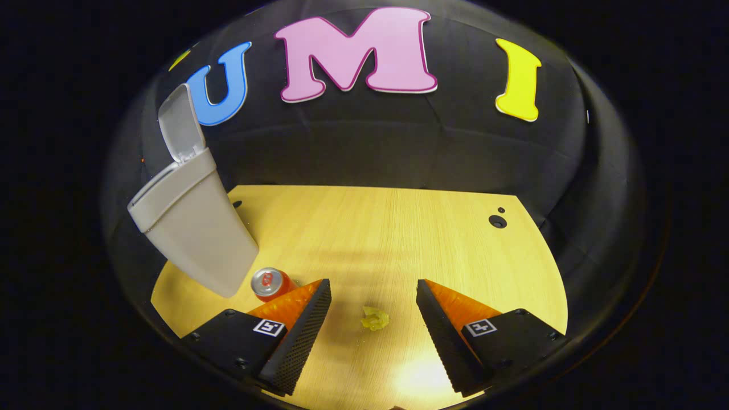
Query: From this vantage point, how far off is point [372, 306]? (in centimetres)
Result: Roughly 25.1 cm
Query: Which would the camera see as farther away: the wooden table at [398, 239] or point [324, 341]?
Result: The wooden table at [398, 239]
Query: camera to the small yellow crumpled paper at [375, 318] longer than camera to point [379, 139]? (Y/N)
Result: N
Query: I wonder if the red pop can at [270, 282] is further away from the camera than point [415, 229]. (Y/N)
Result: N
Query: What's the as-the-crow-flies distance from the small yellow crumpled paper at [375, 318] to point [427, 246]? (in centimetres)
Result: Roughly 18.8 cm
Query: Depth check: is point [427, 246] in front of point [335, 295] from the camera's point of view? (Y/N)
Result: N
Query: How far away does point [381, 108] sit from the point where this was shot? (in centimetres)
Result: Roughly 33.8 cm
